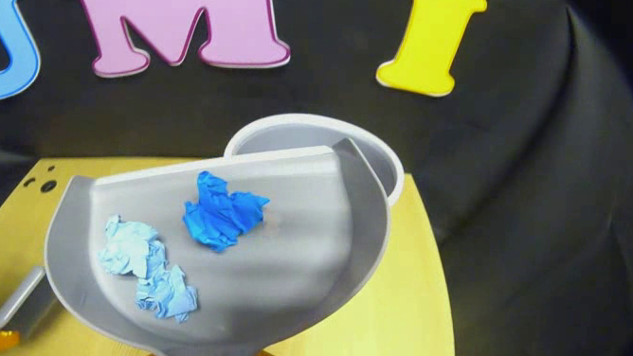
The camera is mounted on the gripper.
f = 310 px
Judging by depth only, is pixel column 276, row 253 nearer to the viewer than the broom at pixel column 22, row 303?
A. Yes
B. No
A.
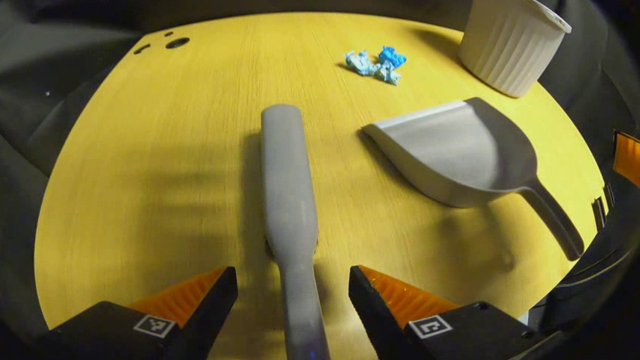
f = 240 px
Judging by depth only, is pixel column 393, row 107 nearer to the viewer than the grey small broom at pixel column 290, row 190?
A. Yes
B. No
B.
